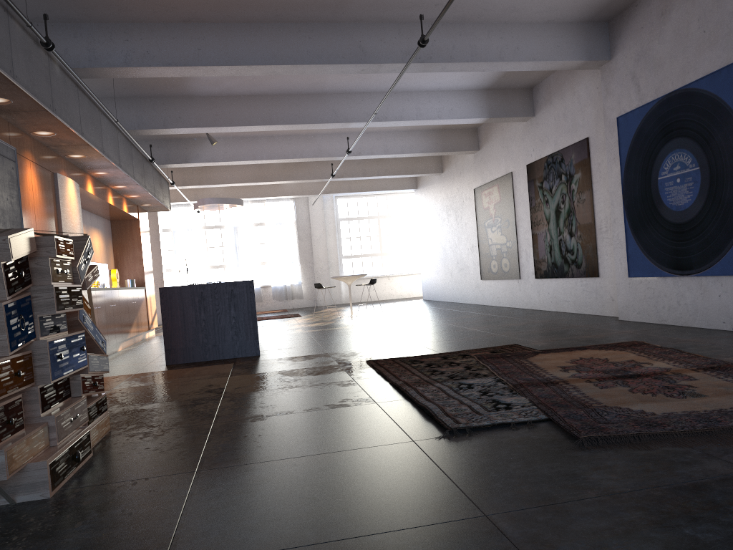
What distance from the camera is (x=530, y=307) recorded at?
12.1m

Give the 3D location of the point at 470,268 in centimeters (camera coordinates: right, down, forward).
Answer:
(187, -50, 1539)

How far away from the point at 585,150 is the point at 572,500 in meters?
8.19

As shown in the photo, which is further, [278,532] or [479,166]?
[479,166]

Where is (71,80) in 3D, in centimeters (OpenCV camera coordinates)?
(-352, -228, 693)

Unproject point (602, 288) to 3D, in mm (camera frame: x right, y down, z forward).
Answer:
(3137, -9, 9520)

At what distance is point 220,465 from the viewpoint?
3192 millimetres

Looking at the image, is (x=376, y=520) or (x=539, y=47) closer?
(x=376, y=520)

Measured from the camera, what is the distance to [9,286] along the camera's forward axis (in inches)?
117

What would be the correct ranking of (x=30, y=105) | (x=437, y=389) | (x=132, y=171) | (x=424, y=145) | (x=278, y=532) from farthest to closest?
(x=424, y=145) → (x=132, y=171) → (x=30, y=105) → (x=437, y=389) → (x=278, y=532)

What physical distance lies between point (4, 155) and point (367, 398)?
3.33 metres

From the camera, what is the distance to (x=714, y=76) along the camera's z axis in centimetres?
657

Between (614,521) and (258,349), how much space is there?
641cm

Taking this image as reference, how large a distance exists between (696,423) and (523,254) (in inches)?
365

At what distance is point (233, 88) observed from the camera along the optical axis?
32.3 feet

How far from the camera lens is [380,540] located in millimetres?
2126

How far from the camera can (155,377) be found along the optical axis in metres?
6.79

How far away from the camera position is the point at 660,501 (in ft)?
7.40

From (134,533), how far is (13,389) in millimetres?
1053

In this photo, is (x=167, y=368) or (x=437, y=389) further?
(x=167, y=368)

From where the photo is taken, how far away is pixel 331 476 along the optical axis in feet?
9.37

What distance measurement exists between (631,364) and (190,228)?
1838 cm

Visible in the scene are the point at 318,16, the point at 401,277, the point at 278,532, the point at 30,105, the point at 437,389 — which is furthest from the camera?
the point at 401,277
